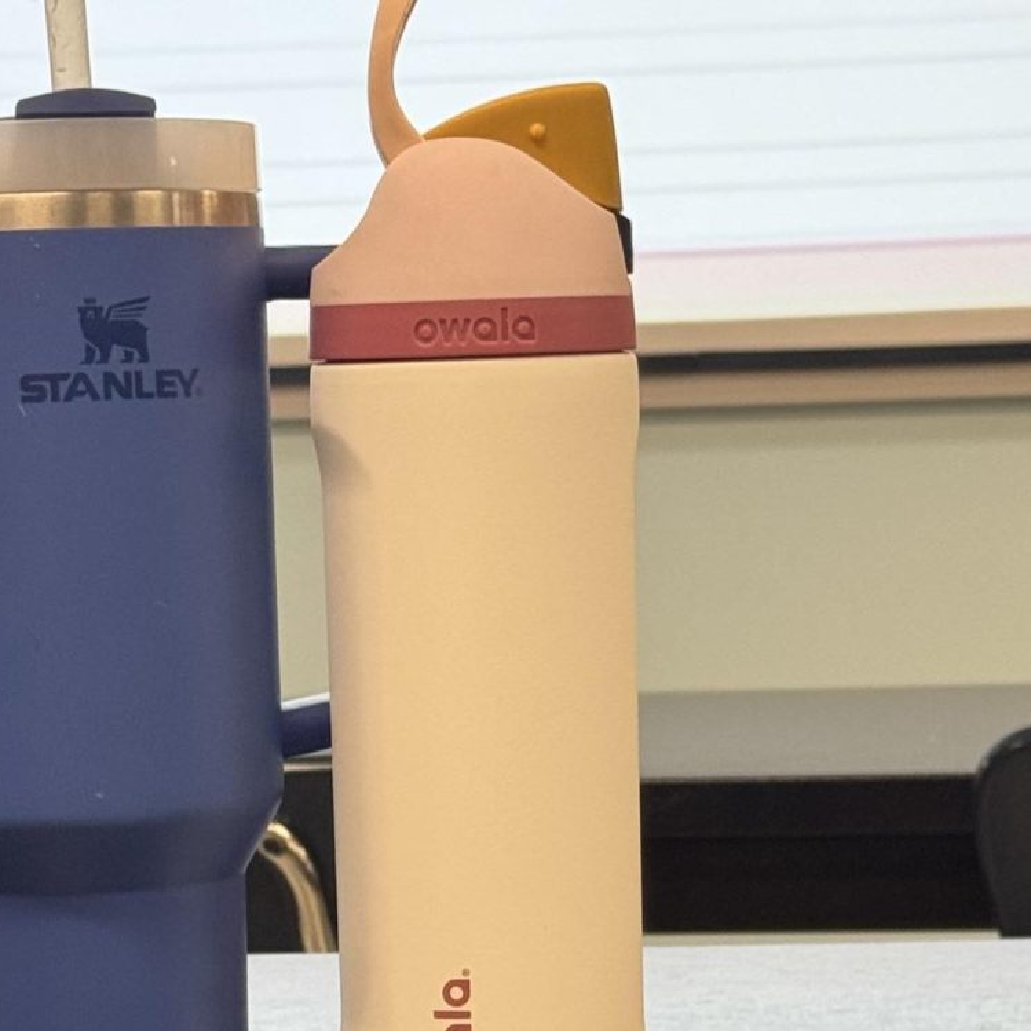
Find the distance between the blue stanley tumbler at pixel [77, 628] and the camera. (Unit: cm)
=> It's 93.8 cm away.
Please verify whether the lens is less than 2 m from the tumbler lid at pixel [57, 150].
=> yes
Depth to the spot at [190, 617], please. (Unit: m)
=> The spot at [190, 617] sits about 0.947 m away.
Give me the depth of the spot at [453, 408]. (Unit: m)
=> Looks like 0.922 m.
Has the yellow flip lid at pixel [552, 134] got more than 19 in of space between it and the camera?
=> yes
